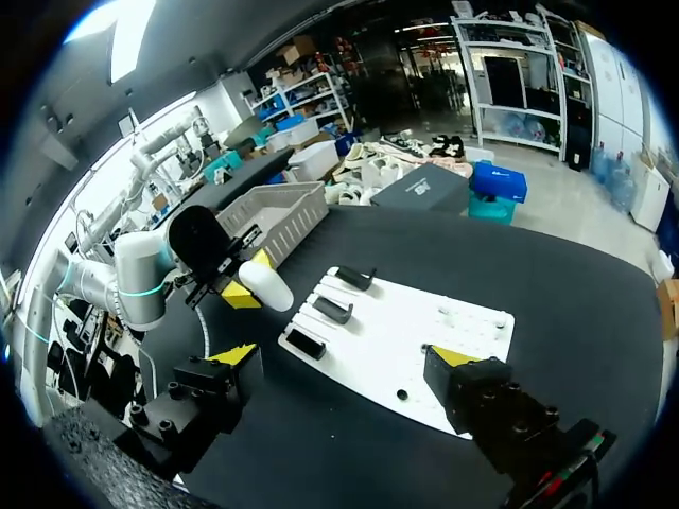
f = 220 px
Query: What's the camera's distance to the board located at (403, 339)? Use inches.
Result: about 10.1 in
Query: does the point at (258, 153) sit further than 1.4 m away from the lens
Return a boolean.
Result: true
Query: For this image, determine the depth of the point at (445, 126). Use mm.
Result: about 2915 mm
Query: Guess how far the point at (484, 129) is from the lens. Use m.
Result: about 2.110 m
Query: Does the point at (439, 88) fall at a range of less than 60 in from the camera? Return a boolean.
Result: false
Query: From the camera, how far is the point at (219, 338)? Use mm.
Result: about 371 mm
